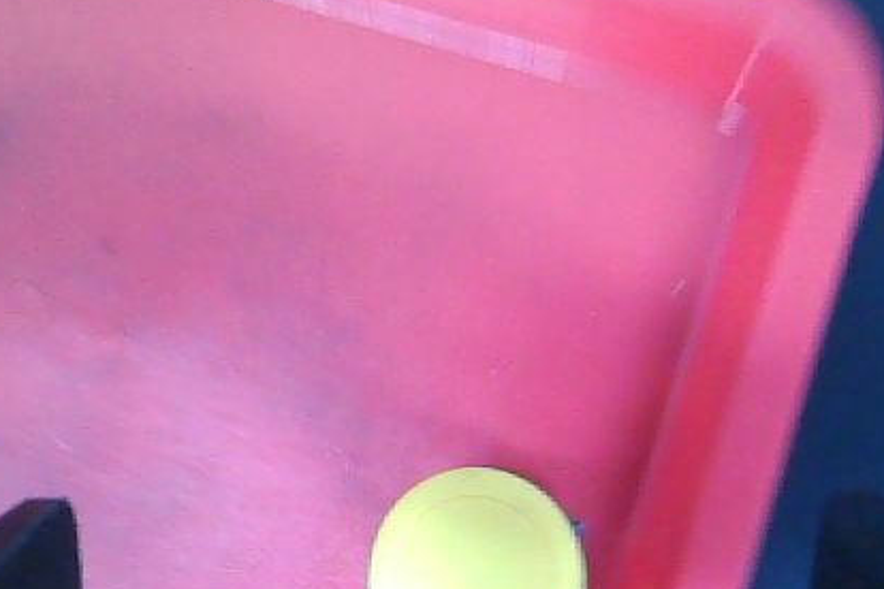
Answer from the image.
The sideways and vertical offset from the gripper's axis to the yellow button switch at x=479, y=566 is 0.7 cm right and 4.4 cm down.
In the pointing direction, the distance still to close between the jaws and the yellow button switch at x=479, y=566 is 6.4 cm.
